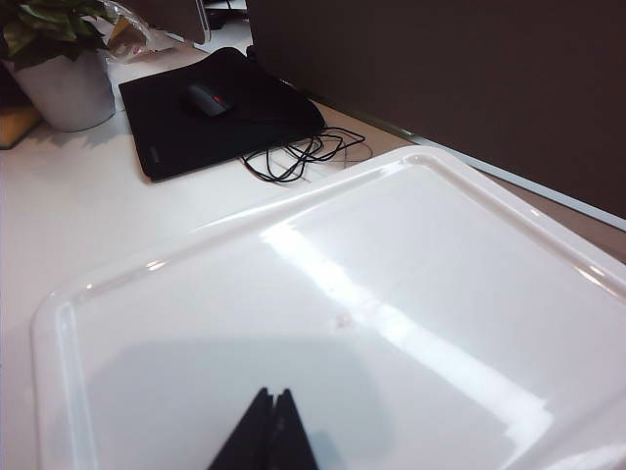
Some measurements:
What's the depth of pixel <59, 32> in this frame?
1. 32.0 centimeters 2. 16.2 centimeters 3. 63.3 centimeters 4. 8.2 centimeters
3
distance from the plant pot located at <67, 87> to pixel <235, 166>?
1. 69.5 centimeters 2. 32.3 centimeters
2
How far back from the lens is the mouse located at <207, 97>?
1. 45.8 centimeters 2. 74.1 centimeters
2
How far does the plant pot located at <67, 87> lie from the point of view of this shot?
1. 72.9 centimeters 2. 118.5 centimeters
1
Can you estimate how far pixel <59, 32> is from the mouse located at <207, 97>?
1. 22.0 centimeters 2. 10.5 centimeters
1
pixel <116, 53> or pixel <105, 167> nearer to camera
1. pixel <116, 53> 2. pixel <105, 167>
2
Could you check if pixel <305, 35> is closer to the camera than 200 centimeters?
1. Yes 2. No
1
